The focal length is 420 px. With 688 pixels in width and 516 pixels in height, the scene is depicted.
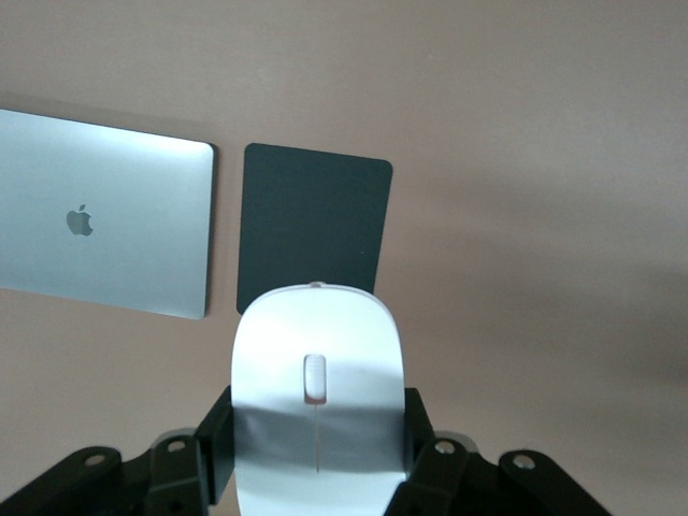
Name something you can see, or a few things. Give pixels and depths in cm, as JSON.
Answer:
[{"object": "white mouse", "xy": [317, 367], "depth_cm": 14.3}]

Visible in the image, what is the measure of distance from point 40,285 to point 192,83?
12.27 inches

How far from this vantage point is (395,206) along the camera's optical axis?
0.468m

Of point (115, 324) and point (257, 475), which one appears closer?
point (257, 475)

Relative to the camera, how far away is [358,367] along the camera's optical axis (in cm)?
14.3

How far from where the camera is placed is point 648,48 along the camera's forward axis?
413 mm

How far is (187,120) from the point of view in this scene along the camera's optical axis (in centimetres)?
44.5

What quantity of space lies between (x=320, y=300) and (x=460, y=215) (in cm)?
35.9

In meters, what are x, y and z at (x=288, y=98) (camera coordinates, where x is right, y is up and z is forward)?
(-0.062, 0.172, 0.436)

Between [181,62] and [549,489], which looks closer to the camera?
[549,489]

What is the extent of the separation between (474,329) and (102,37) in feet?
1.711

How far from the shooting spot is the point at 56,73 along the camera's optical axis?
435 mm

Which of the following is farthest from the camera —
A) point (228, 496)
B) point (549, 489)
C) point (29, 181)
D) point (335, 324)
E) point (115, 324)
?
point (228, 496)

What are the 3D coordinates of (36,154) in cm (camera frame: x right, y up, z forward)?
(-34.3, 12.0, 45.5)

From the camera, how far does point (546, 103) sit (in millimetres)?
431

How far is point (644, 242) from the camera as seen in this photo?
473 mm

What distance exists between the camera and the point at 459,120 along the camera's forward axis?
439mm

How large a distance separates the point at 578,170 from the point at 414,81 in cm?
20.4
